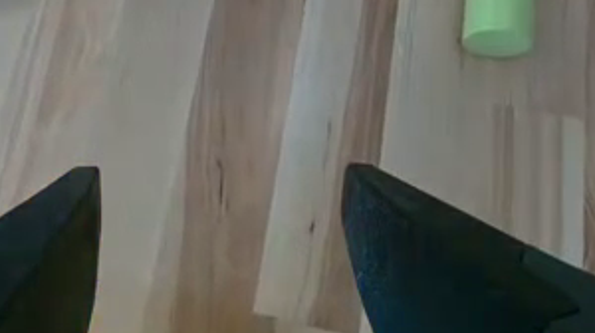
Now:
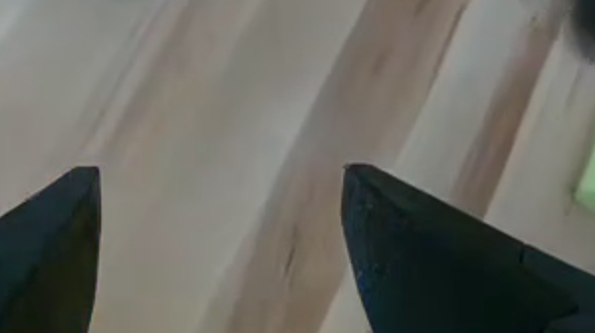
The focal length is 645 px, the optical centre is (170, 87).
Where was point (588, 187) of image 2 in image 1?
[469, 33]
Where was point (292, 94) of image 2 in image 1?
[182, 42]
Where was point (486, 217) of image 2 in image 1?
[392, 97]
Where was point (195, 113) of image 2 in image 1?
[101, 88]
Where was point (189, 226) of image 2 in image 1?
[122, 187]
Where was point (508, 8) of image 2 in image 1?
out of view
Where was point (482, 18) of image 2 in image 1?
out of view
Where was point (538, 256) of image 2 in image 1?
on the gripper
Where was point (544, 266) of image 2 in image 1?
on the gripper
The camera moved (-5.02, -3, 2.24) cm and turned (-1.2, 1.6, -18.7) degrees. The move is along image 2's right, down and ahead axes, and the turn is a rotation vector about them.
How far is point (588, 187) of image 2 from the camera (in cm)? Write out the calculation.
Match in image 1: (469, 33)
Lens distortion: small
Corrected for the turn = (469, 33) rotated by (1.2, -1.6, 18.7) degrees = (451, 115)
Parallax in x = 451 - 588 = -137 px
Pixels from centre = 451 - 170 = 281 px
Depth = (focal length × move right - pixels from centre × move ahead) / parallax = (645 × (-5.02) - 281 × 2.24) / (-137) = (-3237.9 - 629.44) / (-137) = -3867.34 / (-137) = 28.2 cm
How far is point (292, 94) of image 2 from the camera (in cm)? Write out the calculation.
Match in image 1: (182, 42)
Lens distortion: small
Corrected for the turn = (182, 42) rotated by (1.2, -1.6, 18.7) degrees = (180, 32)
Parallax in x = 180 - 292 = -112 px
Pixels from centre = 180 - 170 = 10 px
Depth = (focal length × move right - pixels from centre × move ahead) / parallax = (645 × (-5.02) - 10 × 2.24) / (-112) = (-3237.9 - 22.4) / (-112) = -3260.3 / (-112) = 29.1 cm
